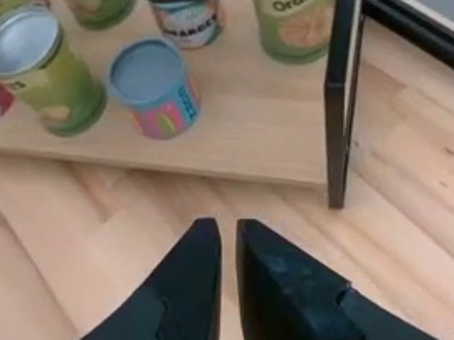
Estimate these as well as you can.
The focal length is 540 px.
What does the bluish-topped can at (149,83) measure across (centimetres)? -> Roughly 5.4 cm.
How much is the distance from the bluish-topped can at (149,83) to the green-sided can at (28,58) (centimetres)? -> Looks like 9.4 cm.
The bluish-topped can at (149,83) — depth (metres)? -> 0.426 m from the camera.
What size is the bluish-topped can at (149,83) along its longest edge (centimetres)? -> Around 8.3 cm, longest side.
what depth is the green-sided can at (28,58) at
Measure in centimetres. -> I'd estimate 41.1 cm.
